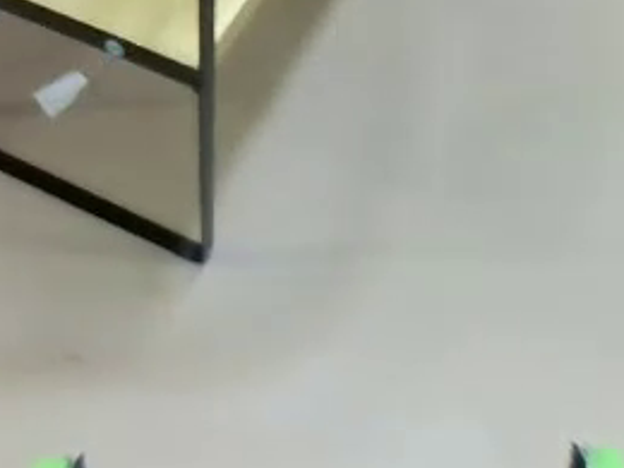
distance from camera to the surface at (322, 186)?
About 0.484 m.
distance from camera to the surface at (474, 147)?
About 0.508 m.
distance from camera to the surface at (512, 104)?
About 0.526 m.
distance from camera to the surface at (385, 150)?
About 0.500 m.
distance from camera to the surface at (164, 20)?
About 0.321 m.
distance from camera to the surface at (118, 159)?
About 0.479 m.
